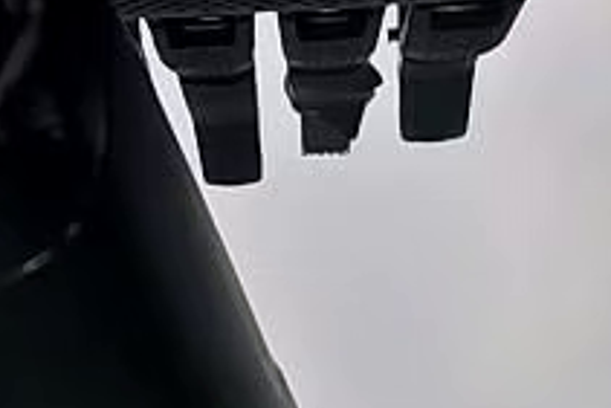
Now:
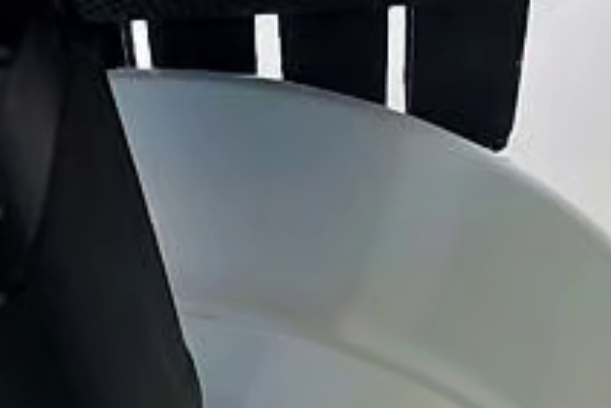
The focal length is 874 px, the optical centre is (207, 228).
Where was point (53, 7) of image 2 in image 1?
on the gripper
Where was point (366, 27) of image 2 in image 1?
on the gripper
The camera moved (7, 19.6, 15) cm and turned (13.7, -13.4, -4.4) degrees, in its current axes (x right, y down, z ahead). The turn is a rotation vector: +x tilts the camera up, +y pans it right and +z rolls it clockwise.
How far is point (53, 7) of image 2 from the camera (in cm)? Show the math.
Same point in image 1: it moves with the camera, so can't triangulate
Estimated depth: about 6.4 cm
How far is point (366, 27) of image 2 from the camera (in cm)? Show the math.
Same point in image 1: it moves with the camera, so can't triangulate
Estimated depth: about 11.9 cm
